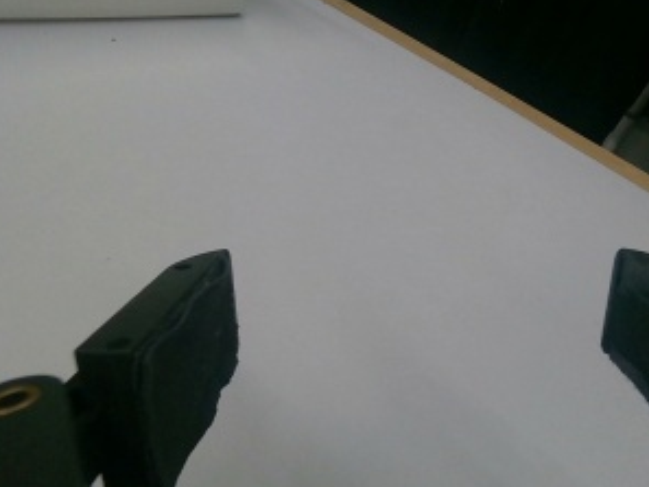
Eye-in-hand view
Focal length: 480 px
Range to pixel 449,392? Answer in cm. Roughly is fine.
19 centimeters
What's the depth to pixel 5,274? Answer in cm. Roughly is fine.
19 centimeters
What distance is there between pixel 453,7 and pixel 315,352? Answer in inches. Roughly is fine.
59 inches
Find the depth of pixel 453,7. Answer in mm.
1422 millimeters
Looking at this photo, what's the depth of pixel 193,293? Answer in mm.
81 millimeters
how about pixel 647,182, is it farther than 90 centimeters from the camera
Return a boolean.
False
